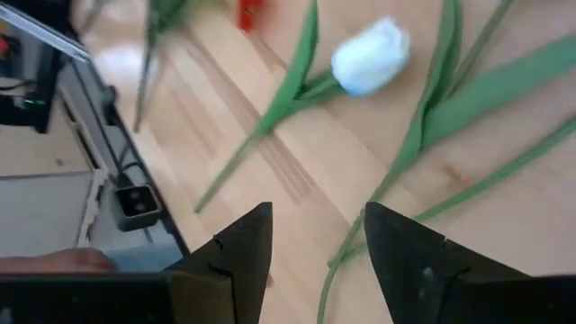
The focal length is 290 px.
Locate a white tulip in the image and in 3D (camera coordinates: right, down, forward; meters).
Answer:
(369, 55), at (0.041, -0.056, 0.150)

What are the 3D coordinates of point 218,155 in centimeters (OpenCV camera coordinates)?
(-7.1, -0.9, 28.9)

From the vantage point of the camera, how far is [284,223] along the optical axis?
0.241 metres

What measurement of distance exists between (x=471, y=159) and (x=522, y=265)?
58 mm

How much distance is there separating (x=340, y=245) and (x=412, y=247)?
14.3 centimetres

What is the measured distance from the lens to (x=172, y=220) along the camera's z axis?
0.352 meters

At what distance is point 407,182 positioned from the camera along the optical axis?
7.04 inches

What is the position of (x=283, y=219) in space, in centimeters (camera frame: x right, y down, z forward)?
(-0.5, 4.6, 24.3)

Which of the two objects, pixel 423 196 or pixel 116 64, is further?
pixel 116 64

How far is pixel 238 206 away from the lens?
0.276 m

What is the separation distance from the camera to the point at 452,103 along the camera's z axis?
15.8cm

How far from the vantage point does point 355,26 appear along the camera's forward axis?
0.193 m

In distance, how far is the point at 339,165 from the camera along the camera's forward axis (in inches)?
8.13

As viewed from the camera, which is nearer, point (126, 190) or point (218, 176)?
point (218, 176)

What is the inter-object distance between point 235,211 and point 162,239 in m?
0.147

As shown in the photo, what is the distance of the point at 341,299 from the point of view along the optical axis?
213 millimetres

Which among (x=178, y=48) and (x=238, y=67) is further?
(x=178, y=48)
